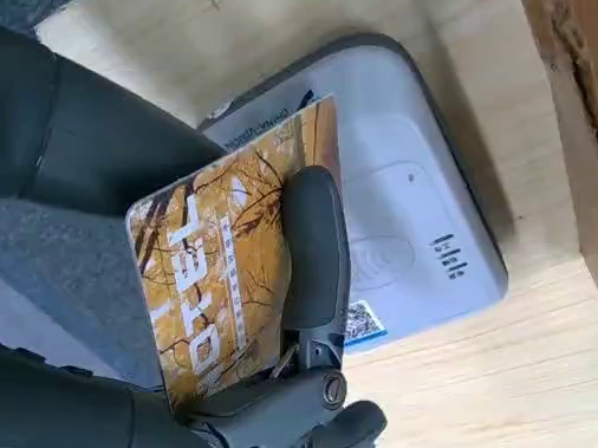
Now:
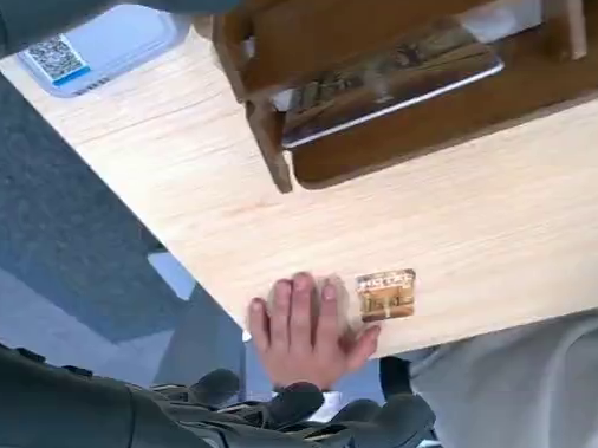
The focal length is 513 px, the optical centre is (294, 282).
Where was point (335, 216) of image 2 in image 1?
[595, 434]
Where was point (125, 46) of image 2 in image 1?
[436, 312]
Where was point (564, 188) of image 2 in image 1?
out of view
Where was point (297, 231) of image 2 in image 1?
[543, 447]
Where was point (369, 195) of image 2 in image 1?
out of view
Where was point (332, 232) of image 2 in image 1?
out of view
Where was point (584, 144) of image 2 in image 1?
out of view
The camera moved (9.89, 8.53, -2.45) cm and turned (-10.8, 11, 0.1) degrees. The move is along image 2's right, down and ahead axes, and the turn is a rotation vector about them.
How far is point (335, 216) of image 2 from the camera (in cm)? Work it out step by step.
Same point in image 1: (595, 434)
Lens distortion: small
Without the rotation = (595, 434) rotated by (10.8, -11, -0.1) degrees = (467, 324)
Disparity in x = 467 - 335 = 132 px
Pixels from centre = 467 - 294 = 173 px
Depth = (focal length · move right - pixels from centre · move ahead) / disparity = (513 · 9.89 - 173 · (-2.45)) / 132 = (5073.57 - (-423.85)) / 132 = 5497.42 / 132 = 41.6 cm
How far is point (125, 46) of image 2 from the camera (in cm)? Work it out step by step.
Same point in image 1: (436, 312)
Lens distortion: small
Without the rotation = (436, 312) rotated by (10.8, -11, -0.1) degrees = (334, 215)
Disparity in x = 334 - 125 = 209 px
Pixels from centre = 334 - 294 = 40 px
Depth = (focal length · move right - pixels from centre · move ahead) / disparity = (513 · 9.89 - 40 · (-2.45)) / 209 = (5073.57 - (-98)) / 209 = 5171.57 / 209 = 24.7 cm
